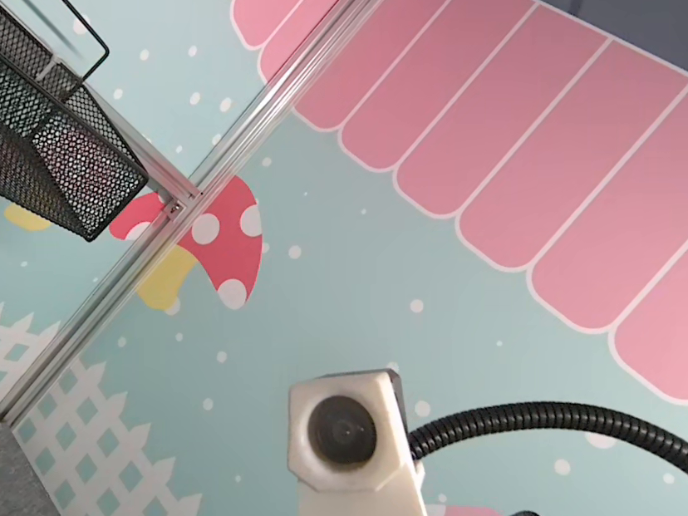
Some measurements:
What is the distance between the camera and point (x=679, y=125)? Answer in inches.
29.4 inches.
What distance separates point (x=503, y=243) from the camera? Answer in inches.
29.5 inches.
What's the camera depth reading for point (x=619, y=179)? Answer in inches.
29.3 inches.
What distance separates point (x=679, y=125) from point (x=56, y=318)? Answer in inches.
33.2 inches.
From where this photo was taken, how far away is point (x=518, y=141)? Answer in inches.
30.6 inches.
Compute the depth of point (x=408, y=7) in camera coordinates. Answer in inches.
34.1 inches.
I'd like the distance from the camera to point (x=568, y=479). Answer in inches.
26.3 inches.
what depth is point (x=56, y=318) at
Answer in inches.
30.4 inches.
